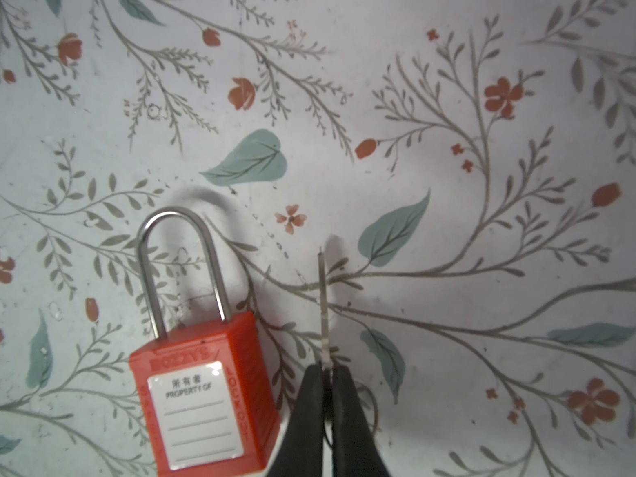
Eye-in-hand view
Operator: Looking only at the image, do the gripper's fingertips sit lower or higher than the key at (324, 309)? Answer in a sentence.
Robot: In the image, the gripper's fingertips appear lower than the key at (324, 309).
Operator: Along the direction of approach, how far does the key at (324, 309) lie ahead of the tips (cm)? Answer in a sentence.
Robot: Ignoring sideways offset, the key at (324, 309) is ahead of the fingertips along the approach axis by 1.7 centimeters.
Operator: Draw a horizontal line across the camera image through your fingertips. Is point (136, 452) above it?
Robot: No.
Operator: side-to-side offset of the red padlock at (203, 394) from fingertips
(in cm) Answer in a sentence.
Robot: The off-center distance of the red padlock at (203, 394) from the gripper centerline is 4.1 centimeters left.
